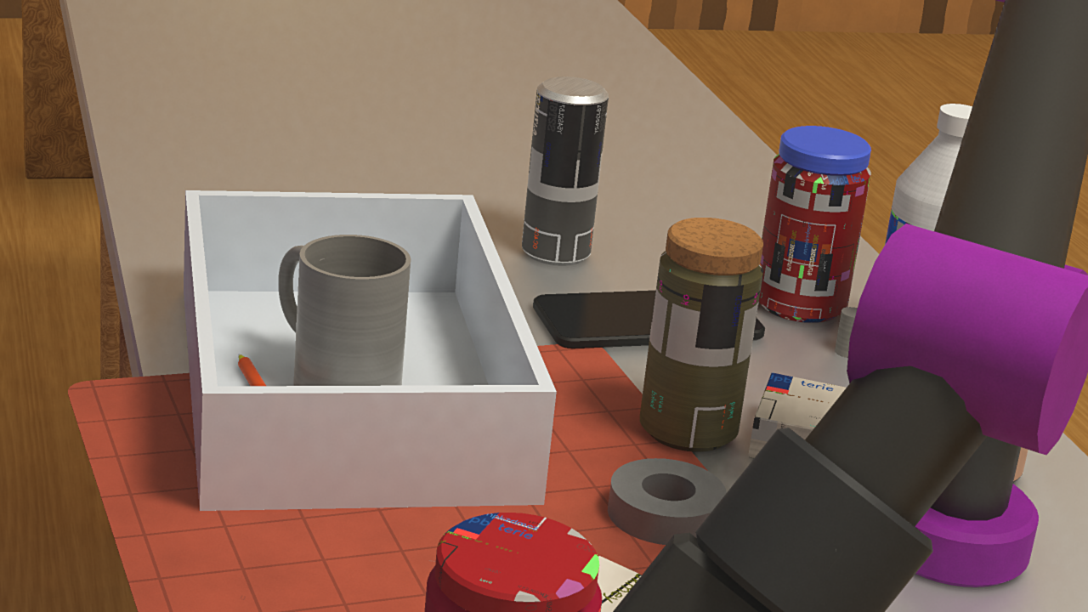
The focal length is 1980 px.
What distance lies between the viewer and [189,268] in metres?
1.277

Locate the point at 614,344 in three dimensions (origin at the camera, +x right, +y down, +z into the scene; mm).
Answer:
(49, 27, 1370)

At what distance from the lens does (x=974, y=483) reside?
44.06 inches

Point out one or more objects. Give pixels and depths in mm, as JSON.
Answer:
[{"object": "mug", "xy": [347, 310], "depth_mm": 1214}, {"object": "can", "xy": [564, 170], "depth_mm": 1458}]

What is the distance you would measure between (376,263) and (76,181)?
6.795ft

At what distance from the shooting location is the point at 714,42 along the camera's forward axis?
428.0cm

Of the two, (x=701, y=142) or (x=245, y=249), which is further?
(x=701, y=142)

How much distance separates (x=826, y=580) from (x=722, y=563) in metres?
0.038

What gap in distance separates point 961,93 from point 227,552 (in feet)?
10.665

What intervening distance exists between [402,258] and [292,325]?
0.095 metres

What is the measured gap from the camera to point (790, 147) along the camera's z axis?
1.399 m

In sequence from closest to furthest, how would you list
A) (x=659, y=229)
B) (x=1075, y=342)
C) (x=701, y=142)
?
(x=1075, y=342) < (x=659, y=229) < (x=701, y=142)

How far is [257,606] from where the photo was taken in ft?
3.427

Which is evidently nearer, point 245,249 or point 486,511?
point 486,511

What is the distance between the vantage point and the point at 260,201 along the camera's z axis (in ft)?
4.477

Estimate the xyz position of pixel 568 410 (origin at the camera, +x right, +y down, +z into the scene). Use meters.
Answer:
(0.016, 0.068, 1.280)

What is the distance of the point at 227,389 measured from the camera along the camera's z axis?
43.37 inches

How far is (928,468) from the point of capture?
726 mm
